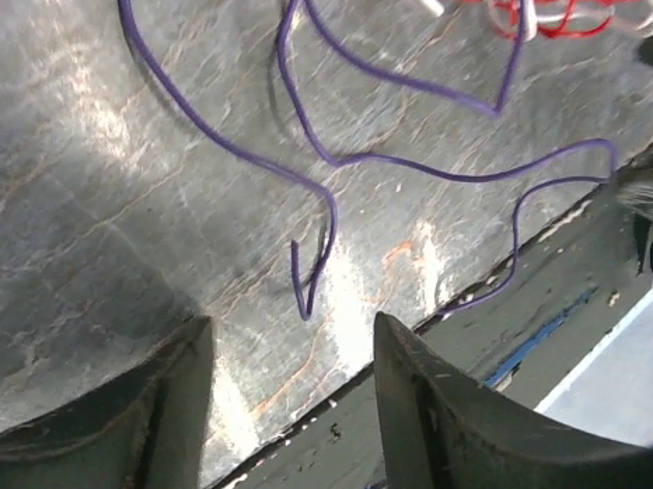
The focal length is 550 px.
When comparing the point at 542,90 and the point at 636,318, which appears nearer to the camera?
the point at 542,90

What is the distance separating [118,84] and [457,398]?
9.1cm

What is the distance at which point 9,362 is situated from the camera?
11.6cm

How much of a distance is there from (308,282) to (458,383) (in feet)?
0.254

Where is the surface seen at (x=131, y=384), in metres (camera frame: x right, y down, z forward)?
(-0.035, 0.025, 0.095)

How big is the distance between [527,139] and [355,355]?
110mm

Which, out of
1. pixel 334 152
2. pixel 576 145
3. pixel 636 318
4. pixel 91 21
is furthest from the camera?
pixel 636 318

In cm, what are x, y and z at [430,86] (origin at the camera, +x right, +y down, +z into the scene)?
(3.3, -5.0, 17.6)

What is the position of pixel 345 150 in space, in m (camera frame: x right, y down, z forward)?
(0.005, -0.027, 0.161)

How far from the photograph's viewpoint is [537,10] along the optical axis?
192 mm

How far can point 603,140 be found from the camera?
26.5 cm

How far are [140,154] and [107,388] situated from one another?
0.054 meters

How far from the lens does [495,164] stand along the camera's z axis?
213mm

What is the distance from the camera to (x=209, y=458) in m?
0.166

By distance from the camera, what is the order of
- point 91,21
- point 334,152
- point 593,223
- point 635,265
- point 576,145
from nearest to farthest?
point 91,21
point 334,152
point 576,145
point 593,223
point 635,265

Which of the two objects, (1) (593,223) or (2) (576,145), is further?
(1) (593,223)

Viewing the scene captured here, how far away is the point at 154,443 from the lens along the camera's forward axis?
8.6cm

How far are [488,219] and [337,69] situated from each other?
103mm

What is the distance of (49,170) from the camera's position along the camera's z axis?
110 mm

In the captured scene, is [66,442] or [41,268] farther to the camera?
[41,268]

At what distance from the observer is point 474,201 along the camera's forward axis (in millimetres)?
212

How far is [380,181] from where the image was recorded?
0.175 m

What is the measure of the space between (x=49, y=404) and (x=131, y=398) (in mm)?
52
